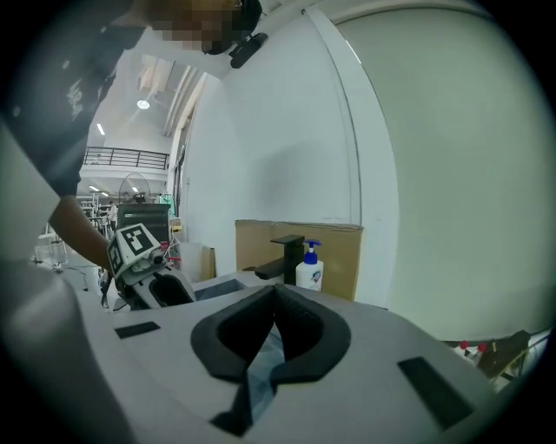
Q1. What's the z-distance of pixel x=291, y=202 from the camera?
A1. 18.8 in

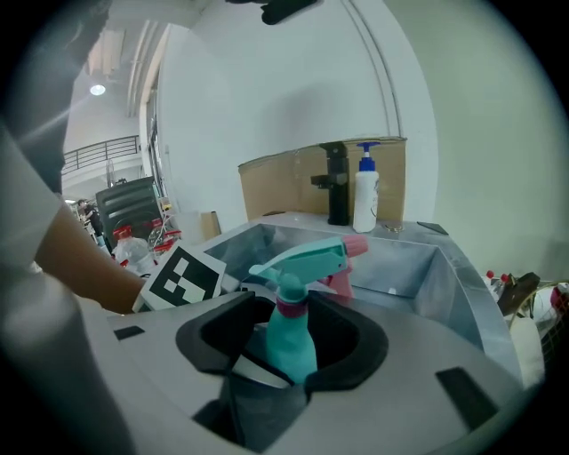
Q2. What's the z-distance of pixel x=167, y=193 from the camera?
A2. 60.2 in

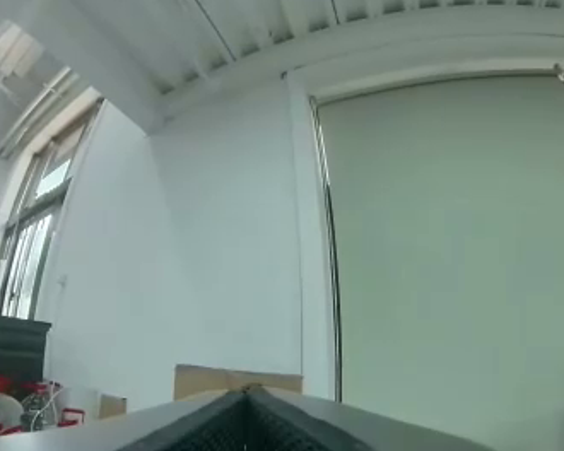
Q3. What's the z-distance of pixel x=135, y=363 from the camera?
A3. 43.7 in

